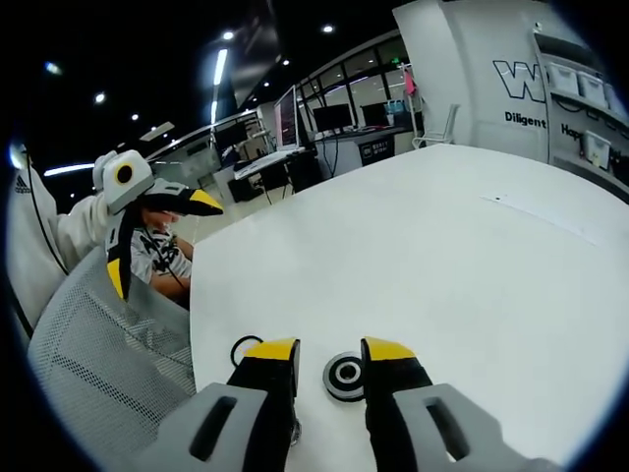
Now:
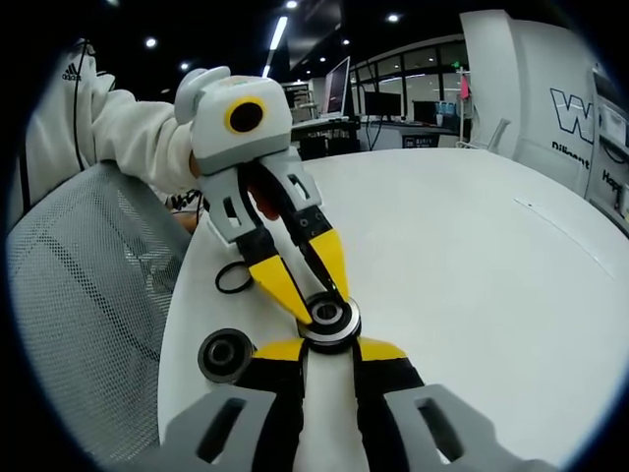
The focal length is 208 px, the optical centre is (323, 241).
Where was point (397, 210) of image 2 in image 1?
[374, 249]
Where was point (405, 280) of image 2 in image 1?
[395, 323]
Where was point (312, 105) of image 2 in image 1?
[264, 133]
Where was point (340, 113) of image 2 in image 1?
[296, 144]
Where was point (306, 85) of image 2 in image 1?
[254, 113]
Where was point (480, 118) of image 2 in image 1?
[429, 109]
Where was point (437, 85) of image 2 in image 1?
[381, 84]
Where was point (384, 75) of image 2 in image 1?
[328, 86]
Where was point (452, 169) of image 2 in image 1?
[416, 180]
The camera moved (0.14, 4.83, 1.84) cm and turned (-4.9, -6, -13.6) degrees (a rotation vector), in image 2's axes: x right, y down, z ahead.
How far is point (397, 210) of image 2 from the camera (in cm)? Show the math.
Match in image 1: (374, 249)
Lens distortion: small
Without the rotation = (374, 249) rotated by (4.9, 6, 13.6) degrees = (396, 246)
Parallax in y = 246 − 210 = 36 px
Pixels from centre = 246 − 241 = 5 px
Depth = (focal length × move down − pixels from centre × move ahead) / parallax = (208 × 4.83 − 5 × 1.84) / 36 = (1004.64 − 9.2) / 36 = 995.44 / 36 = 27.7 cm
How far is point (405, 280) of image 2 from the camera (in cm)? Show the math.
Match in image 1: (395, 323)
Lens distortion: too large to triangulate
Estimated depth ≈ 16.5 cm
